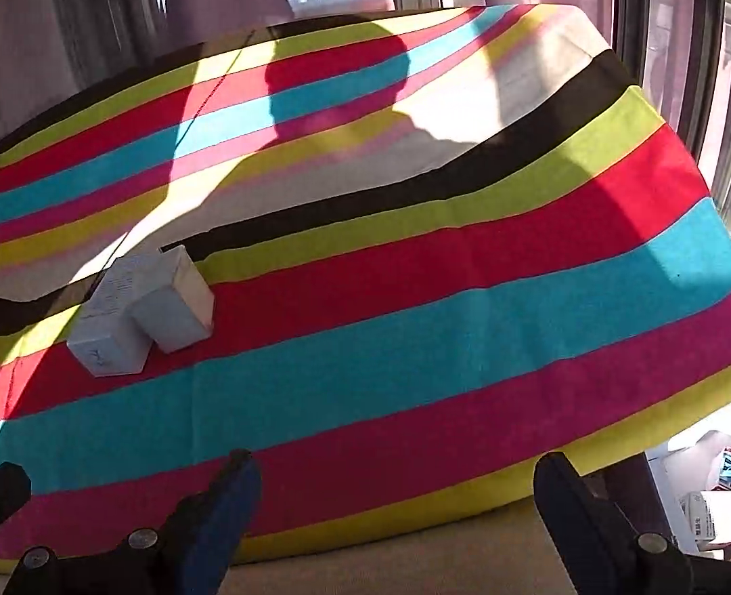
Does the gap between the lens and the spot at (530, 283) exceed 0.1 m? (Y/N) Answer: Y.
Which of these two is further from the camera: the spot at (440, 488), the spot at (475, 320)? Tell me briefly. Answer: The spot at (475, 320) lies farther out.
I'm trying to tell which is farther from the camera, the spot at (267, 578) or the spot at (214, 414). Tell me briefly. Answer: The spot at (214, 414) is further away.
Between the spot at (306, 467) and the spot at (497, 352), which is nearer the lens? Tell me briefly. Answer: The spot at (306, 467), it seems.
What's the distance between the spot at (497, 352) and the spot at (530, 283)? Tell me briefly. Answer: ~0.060 m
